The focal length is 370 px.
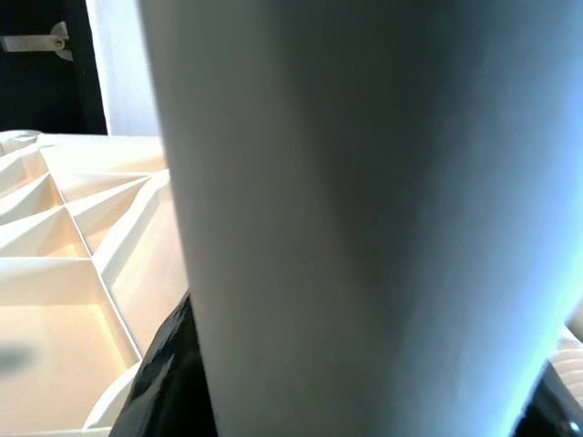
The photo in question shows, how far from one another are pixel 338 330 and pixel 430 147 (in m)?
0.03

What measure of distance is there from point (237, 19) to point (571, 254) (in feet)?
0.19

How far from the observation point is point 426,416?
0.197 ft

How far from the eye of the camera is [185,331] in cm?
6.9

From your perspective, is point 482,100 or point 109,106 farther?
point 109,106

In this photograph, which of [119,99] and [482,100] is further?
[119,99]

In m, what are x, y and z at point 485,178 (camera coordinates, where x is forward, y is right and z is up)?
(0.047, 0.025, 0.005)

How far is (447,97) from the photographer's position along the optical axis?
0.143 feet

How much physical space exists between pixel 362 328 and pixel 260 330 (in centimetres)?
1.7

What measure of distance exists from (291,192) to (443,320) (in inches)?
1.16

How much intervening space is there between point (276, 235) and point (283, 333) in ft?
0.06

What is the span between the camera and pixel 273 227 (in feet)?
0.18

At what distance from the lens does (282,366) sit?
0.06 metres

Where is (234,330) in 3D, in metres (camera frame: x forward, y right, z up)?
(0.065, -0.010, -0.020)

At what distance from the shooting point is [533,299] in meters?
0.06

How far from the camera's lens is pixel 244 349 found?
0.211 ft

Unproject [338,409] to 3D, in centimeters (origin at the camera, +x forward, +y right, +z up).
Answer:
(6.2, 0.8, -3.3)

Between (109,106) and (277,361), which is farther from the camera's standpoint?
(109,106)

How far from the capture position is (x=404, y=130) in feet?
0.15

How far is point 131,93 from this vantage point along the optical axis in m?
0.48
